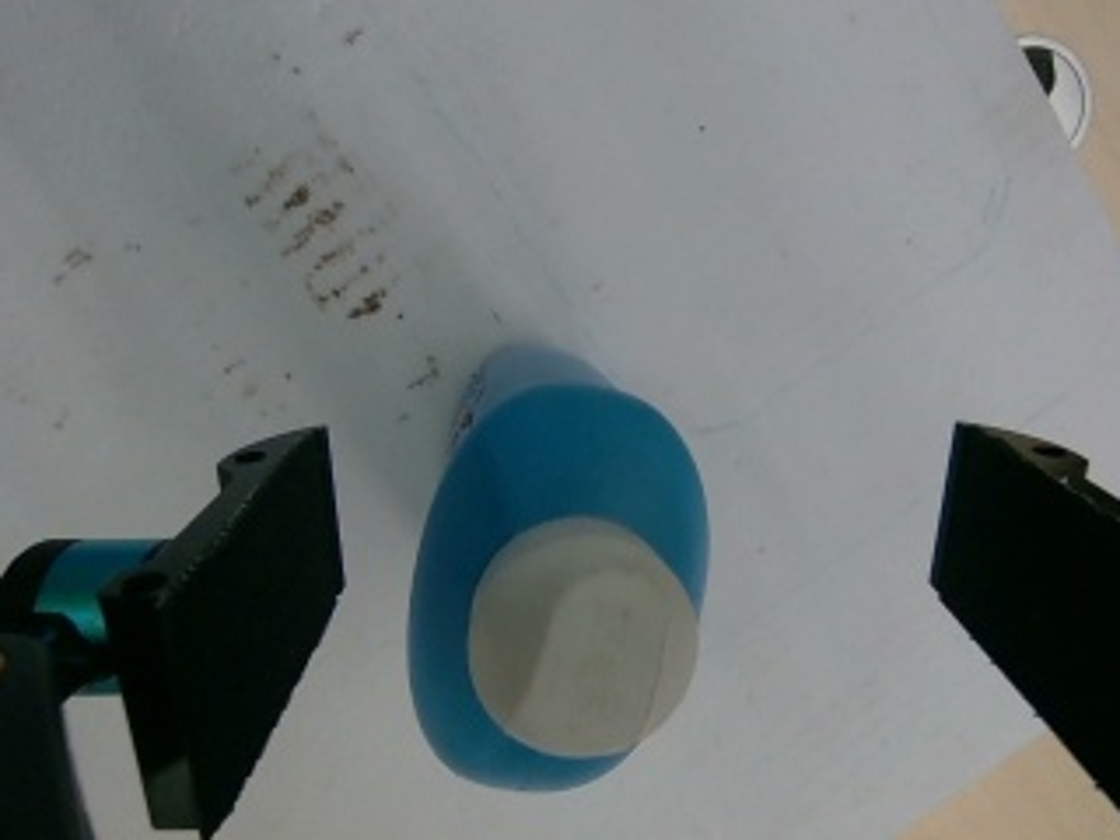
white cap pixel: (579,645)
